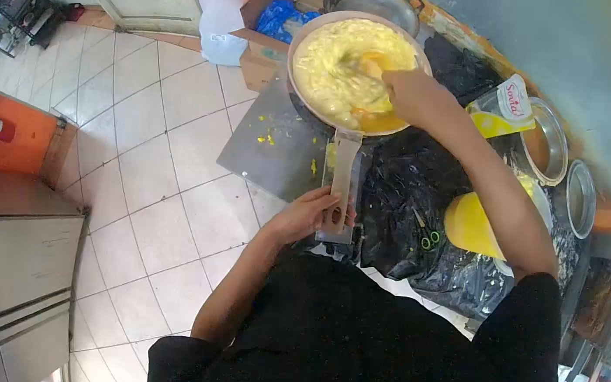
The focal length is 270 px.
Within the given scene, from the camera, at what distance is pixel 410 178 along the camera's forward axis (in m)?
0.701

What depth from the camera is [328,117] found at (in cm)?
49.1

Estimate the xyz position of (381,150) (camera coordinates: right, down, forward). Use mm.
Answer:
(202, -113, 704)

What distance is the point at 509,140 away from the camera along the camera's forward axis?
2.227ft

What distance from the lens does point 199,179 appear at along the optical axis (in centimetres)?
147.3

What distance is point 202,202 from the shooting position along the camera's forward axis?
4.805ft

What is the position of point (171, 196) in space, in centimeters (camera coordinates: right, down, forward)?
(-78.4, 1.4, 143.8)

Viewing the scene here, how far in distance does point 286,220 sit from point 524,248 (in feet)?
1.120

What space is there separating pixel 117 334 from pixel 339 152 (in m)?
1.702

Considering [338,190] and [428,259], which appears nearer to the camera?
[338,190]

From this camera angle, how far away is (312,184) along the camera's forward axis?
702 millimetres

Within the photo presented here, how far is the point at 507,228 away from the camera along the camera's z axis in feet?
0.802

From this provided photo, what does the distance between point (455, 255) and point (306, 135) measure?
543 millimetres

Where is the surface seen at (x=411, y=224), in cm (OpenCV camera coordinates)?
(28.4, 8.7, 67.9)

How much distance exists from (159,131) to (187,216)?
54.0cm

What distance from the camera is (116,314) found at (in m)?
1.220

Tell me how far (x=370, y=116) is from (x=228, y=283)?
405mm

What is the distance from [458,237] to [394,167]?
0.932 ft

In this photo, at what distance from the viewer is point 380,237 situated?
26.36 inches
